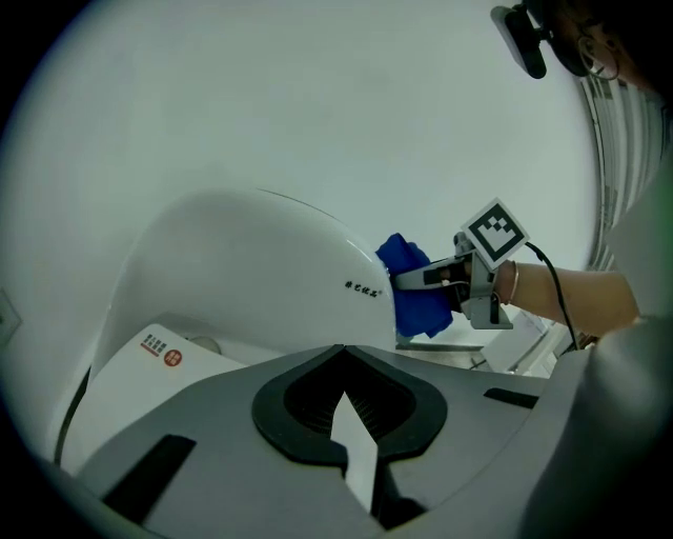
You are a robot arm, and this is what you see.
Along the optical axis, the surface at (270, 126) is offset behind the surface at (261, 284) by 14.1cm.
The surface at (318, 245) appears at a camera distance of 18.2cm.
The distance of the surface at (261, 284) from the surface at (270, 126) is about 43.4cm.
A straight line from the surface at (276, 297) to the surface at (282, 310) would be 1.9cm long.
